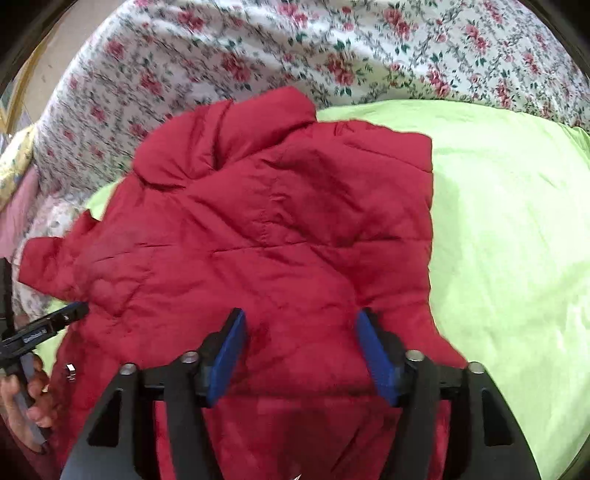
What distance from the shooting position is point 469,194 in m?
0.158

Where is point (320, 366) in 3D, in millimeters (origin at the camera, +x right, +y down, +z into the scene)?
(10, 54, 98)

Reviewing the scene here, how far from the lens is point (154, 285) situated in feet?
0.459

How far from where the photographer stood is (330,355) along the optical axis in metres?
0.101

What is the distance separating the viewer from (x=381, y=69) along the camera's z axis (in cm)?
21.5

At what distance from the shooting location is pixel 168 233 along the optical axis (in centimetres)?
16.2

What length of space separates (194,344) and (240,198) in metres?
0.098

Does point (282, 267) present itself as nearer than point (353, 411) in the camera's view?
No

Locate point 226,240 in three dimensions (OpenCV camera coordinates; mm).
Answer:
(-52, -8, 154)

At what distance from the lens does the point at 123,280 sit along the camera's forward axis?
5.74 inches

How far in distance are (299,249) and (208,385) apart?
3.70 inches

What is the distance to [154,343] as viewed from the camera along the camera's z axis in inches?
4.66

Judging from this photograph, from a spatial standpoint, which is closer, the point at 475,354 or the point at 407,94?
the point at 475,354

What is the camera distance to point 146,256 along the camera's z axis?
152mm

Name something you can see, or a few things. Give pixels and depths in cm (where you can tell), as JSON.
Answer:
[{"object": "red puffer jacket", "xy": [258, 240], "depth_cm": 14.6}, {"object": "floral quilt", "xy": [295, 48]}]

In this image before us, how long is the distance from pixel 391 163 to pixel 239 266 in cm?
11.4

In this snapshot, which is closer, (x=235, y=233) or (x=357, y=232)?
(x=357, y=232)

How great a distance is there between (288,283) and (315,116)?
0.204m
